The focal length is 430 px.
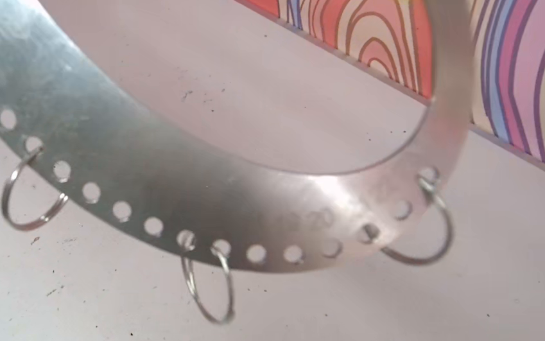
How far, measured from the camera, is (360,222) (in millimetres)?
108

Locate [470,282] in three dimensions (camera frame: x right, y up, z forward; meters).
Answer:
(0.177, -0.103, 0.510)

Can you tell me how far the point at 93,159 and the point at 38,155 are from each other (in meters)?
0.013

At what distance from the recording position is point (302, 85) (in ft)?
2.051

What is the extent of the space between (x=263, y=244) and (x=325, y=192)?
0.017 m

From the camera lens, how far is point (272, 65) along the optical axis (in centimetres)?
63.5

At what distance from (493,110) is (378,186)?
610mm

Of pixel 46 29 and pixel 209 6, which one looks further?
pixel 209 6

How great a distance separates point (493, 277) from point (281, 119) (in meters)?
0.257

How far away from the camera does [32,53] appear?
0.267ft

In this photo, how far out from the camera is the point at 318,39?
0.719 meters

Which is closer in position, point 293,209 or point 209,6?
point 293,209

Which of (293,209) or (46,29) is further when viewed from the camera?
(293,209)

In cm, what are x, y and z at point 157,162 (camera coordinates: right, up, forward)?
(-2.5, 0.2, 9.3)

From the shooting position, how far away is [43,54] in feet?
0.269

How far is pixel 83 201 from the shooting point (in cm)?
9.1

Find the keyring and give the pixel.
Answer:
[6, 196]

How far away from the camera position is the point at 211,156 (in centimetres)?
9.6
